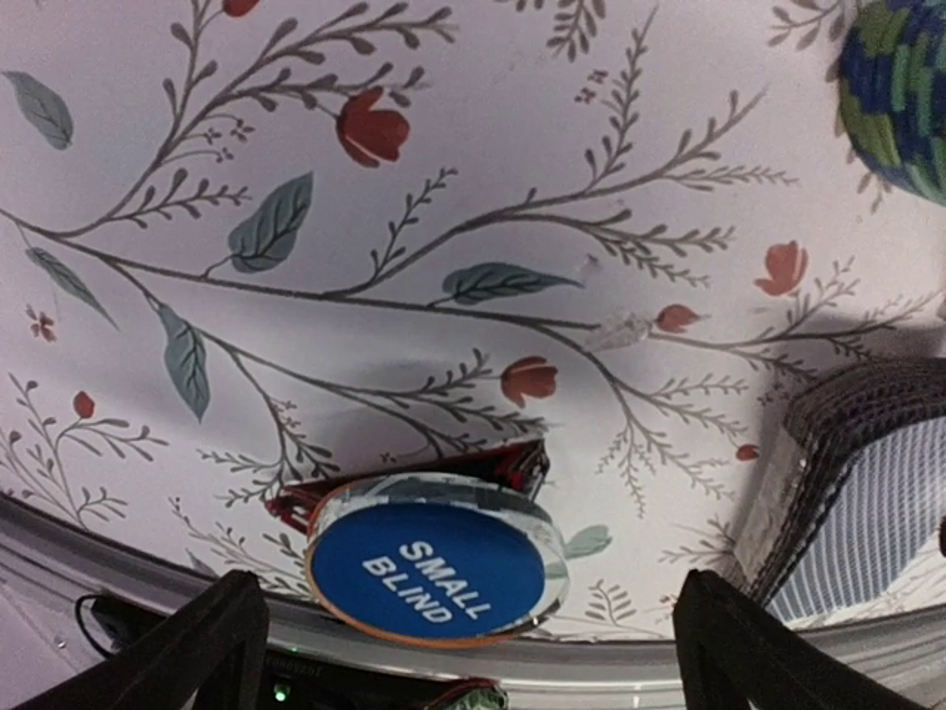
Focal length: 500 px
To line the gripper up with the blue round disc, it should move 1.0 cm left and 0.9 cm up.
The distance between the lens and the blue round disc is 9.2 cm.
